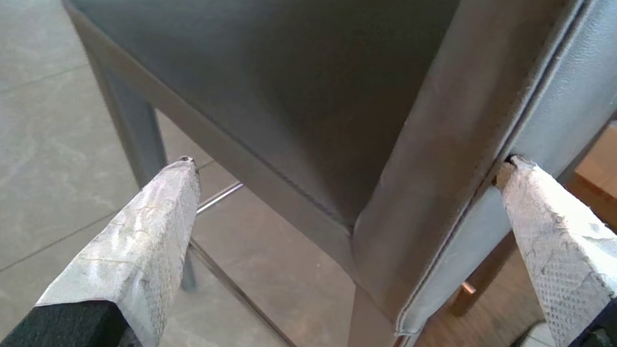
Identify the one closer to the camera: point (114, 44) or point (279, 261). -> point (114, 44)
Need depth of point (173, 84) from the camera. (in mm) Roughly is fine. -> 290
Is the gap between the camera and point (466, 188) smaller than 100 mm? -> No.
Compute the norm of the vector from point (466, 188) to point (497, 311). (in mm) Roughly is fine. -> 761
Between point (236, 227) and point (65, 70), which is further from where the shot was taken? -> point (65, 70)
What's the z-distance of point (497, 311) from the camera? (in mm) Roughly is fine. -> 783
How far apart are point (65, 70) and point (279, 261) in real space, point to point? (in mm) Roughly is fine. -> 942
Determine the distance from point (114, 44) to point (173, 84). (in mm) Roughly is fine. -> 75
